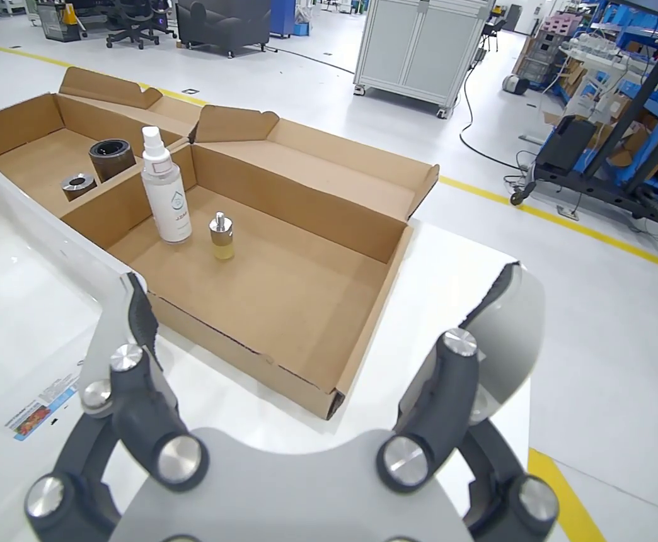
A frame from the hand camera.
Query: What's the spatial distance between the surface at (314, 51) and the surface at (599, 186), in meters?
Result: 3.96 m
Query: How much extra distance from the camera does the surface at (229, 369) have compared with the surface at (352, 503), in meters?
Result: 0.22 m
Query: checking depth order, the surface at (566, 214) or the surface at (40, 85) nearer the camera?
Result: the surface at (566, 214)
Query: Which one is more distant from the lens: the surface at (510, 87) or the surface at (599, 186)?
Result: the surface at (510, 87)
Query: The surface at (352, 503) from the surface at (566, 214), distance, in meters?
Result: 2.22 m
